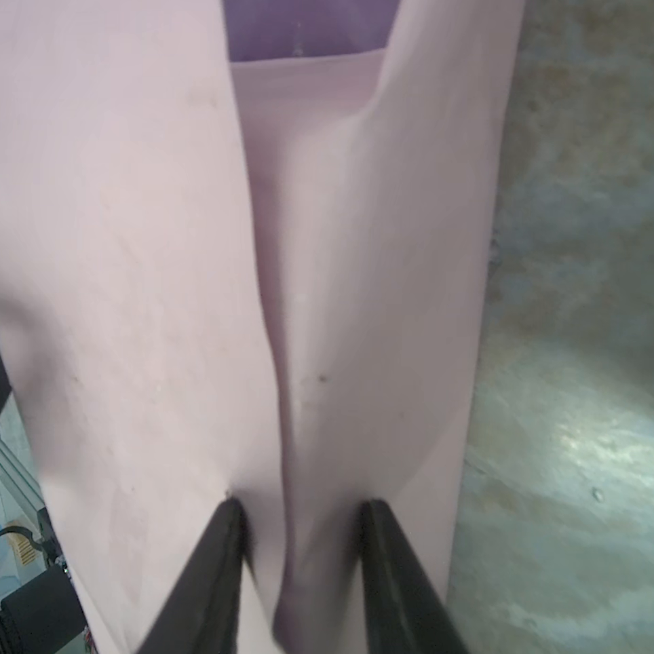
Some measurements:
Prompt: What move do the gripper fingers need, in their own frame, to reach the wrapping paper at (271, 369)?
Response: That's 0.7 cm to the left, 3.9 cm up and 0.2 cm back.

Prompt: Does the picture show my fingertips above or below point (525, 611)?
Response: In the picture, the fingertips are above point (525, 611).

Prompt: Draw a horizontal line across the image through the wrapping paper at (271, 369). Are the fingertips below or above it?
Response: In the image, the fingertips are below the wrapping paper at (271, 369).

